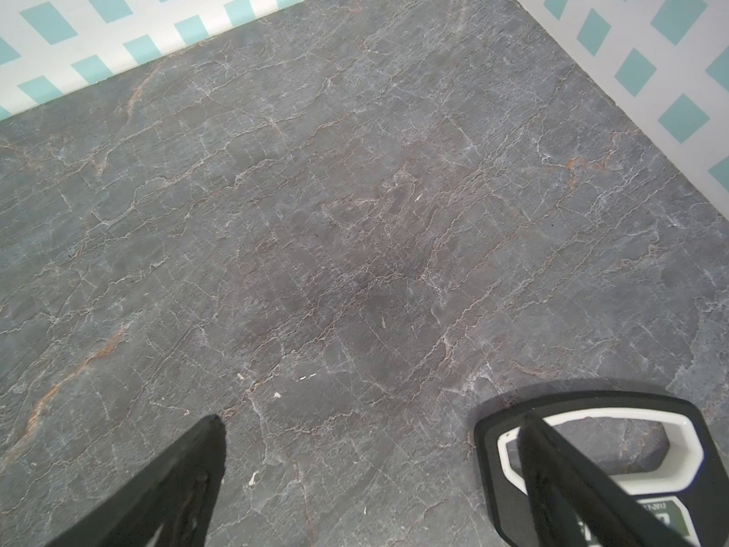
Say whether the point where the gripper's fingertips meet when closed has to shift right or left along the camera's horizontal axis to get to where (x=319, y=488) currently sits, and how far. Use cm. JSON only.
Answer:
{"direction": "left", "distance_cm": 2.9}

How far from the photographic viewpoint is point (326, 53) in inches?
12.26

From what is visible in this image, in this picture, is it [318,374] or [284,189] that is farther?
[284,189]

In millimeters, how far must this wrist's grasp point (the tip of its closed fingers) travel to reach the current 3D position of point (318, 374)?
125

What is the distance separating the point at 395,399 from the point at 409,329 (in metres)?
0.045

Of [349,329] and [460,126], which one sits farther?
[460,126]

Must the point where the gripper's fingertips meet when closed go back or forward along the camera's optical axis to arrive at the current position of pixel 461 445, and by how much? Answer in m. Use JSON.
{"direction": "forward", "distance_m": 0.098}

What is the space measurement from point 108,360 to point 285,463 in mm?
152

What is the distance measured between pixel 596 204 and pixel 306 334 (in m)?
0.241

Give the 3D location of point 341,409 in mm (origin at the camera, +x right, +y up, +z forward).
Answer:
(-15, -84, 207)

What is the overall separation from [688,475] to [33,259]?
483 millimetres

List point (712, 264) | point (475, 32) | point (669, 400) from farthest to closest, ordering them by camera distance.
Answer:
point (475, 32), point (712, 264), point (669, 400)

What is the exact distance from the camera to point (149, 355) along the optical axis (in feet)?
0.761

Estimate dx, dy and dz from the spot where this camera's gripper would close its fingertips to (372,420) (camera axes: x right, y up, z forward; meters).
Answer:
(0.004, -0.043, 0.107)

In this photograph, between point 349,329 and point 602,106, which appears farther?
point 602,106

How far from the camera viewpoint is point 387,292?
228mm

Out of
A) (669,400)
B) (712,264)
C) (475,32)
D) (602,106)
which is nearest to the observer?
(669,400)

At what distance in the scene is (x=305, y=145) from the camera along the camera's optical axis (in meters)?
0.277

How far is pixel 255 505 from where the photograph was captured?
0.196m

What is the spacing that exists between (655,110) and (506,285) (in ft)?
0.774

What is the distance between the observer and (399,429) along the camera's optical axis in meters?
0.200

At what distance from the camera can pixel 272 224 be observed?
255 mm

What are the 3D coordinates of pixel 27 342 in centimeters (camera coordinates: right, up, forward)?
(-26.1, -4.9, 24.5)

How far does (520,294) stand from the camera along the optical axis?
0.218m

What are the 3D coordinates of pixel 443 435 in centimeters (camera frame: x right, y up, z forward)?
(5.0, -9.5, 19.6)

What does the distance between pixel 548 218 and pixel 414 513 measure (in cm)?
21.2

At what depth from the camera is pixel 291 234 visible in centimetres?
25.1
